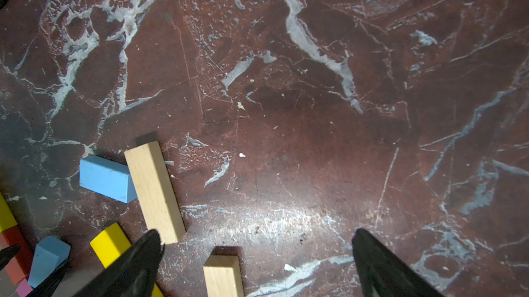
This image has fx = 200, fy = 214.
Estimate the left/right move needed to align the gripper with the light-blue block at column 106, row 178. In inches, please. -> Something like 6 in to the left.
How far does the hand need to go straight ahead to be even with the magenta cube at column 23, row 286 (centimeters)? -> Estimated 7 cm.
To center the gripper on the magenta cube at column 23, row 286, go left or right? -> Left, judging by the image.
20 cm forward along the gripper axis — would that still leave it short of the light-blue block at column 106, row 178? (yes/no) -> No
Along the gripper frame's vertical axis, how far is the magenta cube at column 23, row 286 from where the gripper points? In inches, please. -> Move the gripper 7 in down.
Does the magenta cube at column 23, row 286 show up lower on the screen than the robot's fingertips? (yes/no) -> Yes.
